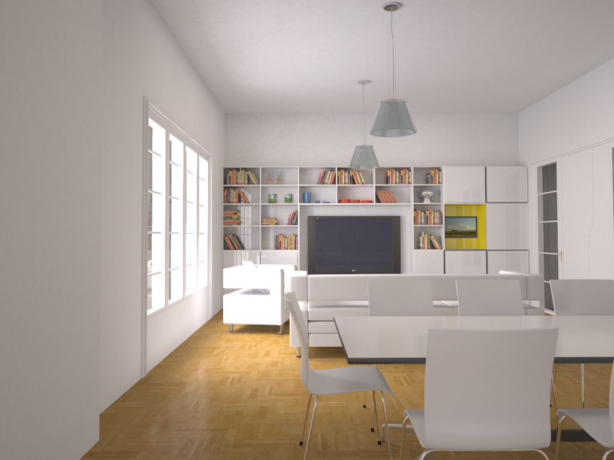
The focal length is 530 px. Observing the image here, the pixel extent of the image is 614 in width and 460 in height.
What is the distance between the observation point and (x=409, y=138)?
973 cm

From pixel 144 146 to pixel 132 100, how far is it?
0.44 meters

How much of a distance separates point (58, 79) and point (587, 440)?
3.43m

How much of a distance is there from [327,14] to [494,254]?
5.65 m

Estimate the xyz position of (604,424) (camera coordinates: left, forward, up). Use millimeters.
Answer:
(-1239, 2213, -859)

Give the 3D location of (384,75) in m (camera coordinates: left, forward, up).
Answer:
(-1.07, 7.42, 2.01)

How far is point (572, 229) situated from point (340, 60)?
13.8 feet

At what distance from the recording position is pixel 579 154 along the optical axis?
7.57 meters

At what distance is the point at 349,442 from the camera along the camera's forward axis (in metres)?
3.24

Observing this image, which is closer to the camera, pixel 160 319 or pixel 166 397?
pixel 166 397

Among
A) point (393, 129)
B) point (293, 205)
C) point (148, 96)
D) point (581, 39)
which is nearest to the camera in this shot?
point (148, 96)

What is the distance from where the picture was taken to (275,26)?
5685mm

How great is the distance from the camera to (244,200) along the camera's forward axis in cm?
936

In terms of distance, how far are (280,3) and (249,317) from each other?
3778mm

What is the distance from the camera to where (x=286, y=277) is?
25.2 feet

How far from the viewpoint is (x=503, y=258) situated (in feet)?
30.4

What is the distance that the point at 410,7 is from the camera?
5218 millimetres

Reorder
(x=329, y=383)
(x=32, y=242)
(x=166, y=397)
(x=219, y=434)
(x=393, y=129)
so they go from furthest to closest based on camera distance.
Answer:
(x=393, y=129)
(x=166, y=397)
(x=219, y=434)
(x=329, y=383)
(x=32, y=242)

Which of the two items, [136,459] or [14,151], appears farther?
[136,459]

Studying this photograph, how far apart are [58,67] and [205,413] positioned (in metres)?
2.46

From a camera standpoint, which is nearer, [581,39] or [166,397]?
[166,397]

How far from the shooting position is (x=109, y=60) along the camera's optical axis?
13.0 ft

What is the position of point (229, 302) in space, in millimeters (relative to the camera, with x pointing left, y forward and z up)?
(1003, 6866, -1085)
